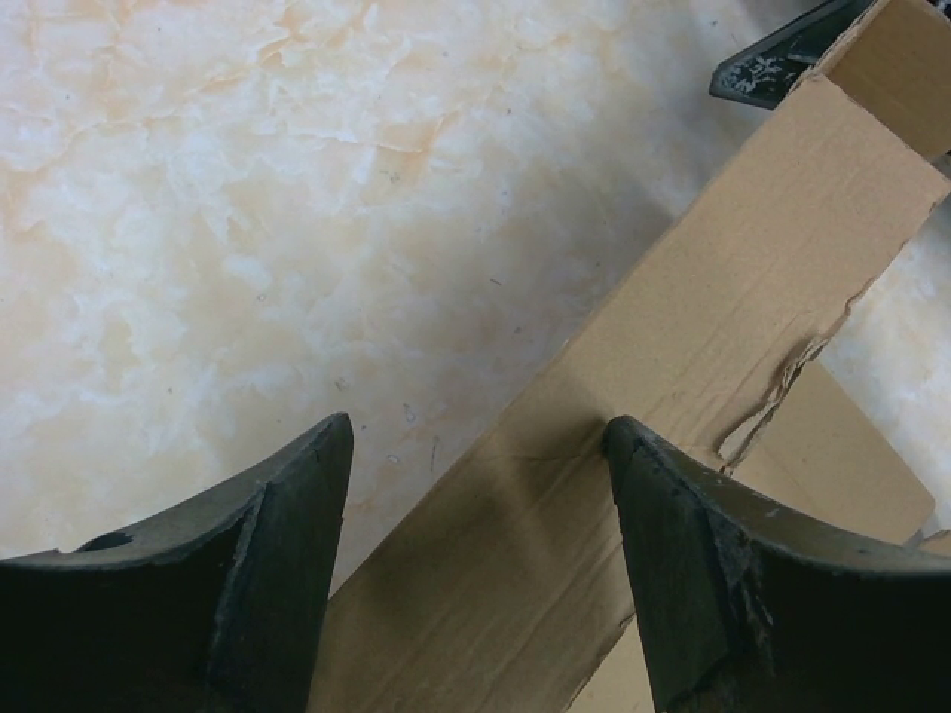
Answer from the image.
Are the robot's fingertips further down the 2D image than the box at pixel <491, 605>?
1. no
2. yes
1
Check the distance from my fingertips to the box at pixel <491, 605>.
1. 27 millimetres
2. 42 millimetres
2
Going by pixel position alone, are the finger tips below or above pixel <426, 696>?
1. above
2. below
1
